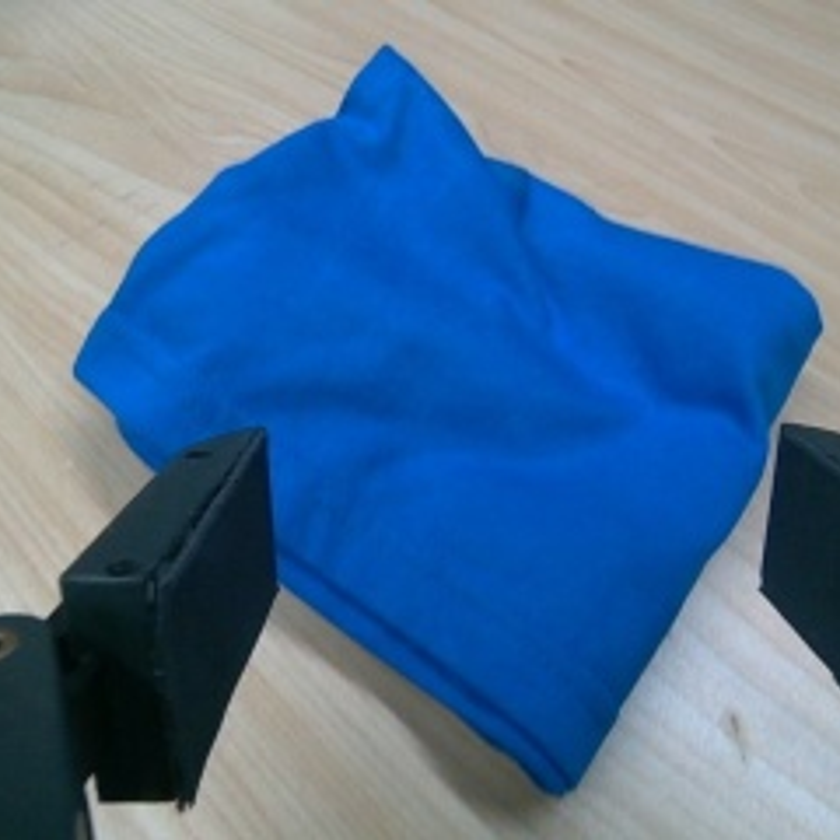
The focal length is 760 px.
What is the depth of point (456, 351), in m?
0.194
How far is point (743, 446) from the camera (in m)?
0.193
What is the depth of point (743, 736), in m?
0.169
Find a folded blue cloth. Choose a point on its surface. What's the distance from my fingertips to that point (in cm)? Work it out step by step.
Where the fingertips would meet: pixel (506, 478), depth ≈ 11.2 cm
Folded blue cloth: pixel (460, 421), depth ≈ 18.9 cm
Ahead = object depth − fingertip depth = 18.9 − 11.2 = 7.7 cm
Right of the fingertips ≈ -0.5 cm
Down from the fingertips ≈ -0.8 cm
Total distance = √(ahead² + right² + down²) = √(7.7² + (-0.5)² + (-0.8)²) = 7.8 cm
